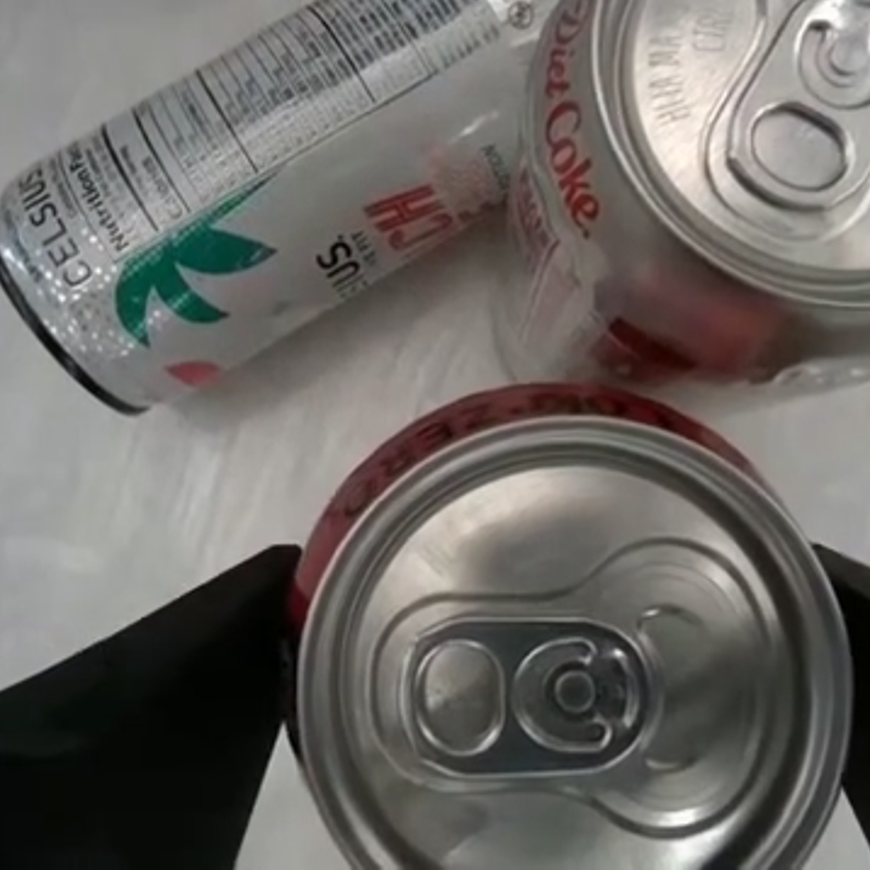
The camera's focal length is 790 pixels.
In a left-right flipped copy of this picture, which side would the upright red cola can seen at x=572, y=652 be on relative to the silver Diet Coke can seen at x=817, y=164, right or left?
Right.
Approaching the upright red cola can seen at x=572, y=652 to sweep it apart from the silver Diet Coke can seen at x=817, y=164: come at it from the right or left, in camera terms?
Right.
